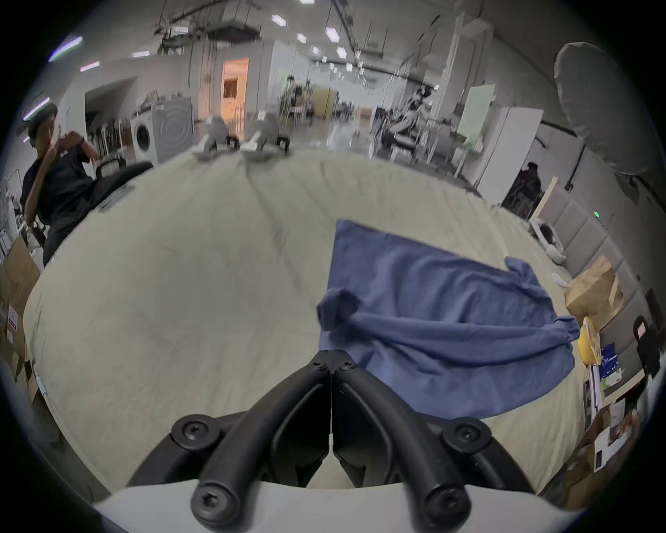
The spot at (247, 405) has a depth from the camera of 14.3 cm.
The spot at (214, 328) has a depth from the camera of 18.8 cm.
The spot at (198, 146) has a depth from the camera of 51.7 cm.
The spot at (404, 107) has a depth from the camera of 282.5 cm.
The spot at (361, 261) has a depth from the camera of 29.5 cm.
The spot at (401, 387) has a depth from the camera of 17.0 cm.
